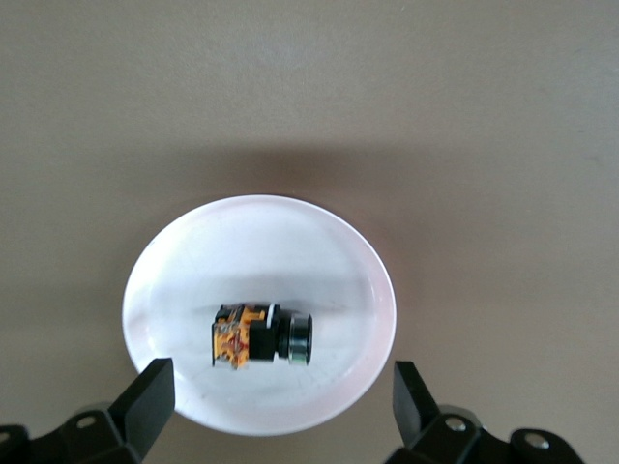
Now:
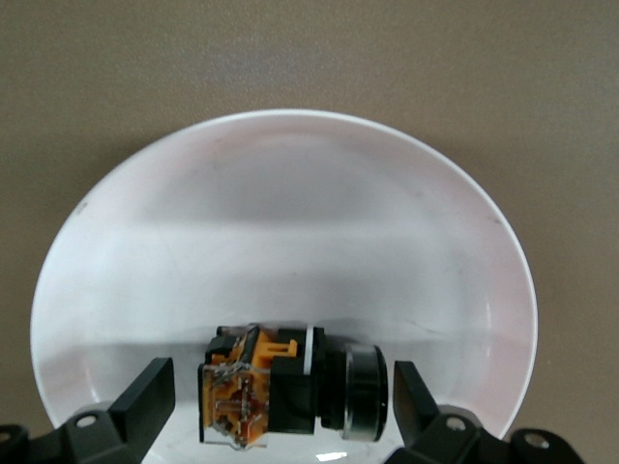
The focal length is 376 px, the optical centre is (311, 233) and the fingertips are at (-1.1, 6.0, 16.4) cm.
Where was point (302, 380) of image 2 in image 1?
[266, 331]
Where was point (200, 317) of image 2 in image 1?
[211, 299]
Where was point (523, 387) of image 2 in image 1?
[392, 335]
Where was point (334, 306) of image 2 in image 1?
[286, 292]
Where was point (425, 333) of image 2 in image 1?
[340, 308]
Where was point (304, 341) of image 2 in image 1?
[267, 312]
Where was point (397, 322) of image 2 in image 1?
[323, 301]
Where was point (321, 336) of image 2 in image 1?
[278, 309]
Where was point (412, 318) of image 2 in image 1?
[332, 299]
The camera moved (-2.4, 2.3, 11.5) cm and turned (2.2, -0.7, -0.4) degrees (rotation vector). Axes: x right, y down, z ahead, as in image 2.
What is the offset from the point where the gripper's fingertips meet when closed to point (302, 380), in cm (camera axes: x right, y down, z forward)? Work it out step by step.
Match in image 1: (266, 331)
Lens distortion: small
Corrected for the turn = (266, 331) rotated by (-2.2, 0.7, 0.4) degrees = (269, 346)
Parallax in y = 346 − 380 = -34 px
Pixels from centre = 346 − 233 = 113 px
Depth = (focal length × move down − pixels from centre × move ahead) / parallax = (376 × 2.3 − 113 × 11.5) / (-34) = (864.8 − 1299.5) / (-34) = -434.7 / (-34) = 12.8 cm
Right of the camera = (x − centre x) × depth / focal length = (302 − 311) × 12.8 / 376 = -0.3 cm
Down from the camera = (y − centre y) × depth / focal length = (380 − 233) × 12.8 / 376 = 5.0 cm
From the fingertips = (right, down, depth) − fingertips = (-0.3, 5.0, 12.8) − (-1.1, 6.0, 16.4) = (0.8, -1.0, -3.6) cm
If I closed now, would that point be between the fingertips? maybe
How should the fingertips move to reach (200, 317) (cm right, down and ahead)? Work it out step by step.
Match in image 1: (211, 299)
Lens distortion: small, but the shift is too small to rely on once the turn is undone
Estimated depth ≈ 14.9 cm
Right of the camera = (x − centre x) × depth / focal length = (200 − 311) × 14.9 / 376 = -4.4 cm
Down from the camera = (y − centre y) × depth / focal length = (317 − 233) × 14.9 / 376 = 3.3 cm
From the fingertips = (right, down, depth) − fingertips = (-4.4, 3.3, 14.9) − (-1.1, 6.0, 16.4) = (-3.3, -2.7, -1.5) cm
If I closed now, would that point be between the fingertips? no
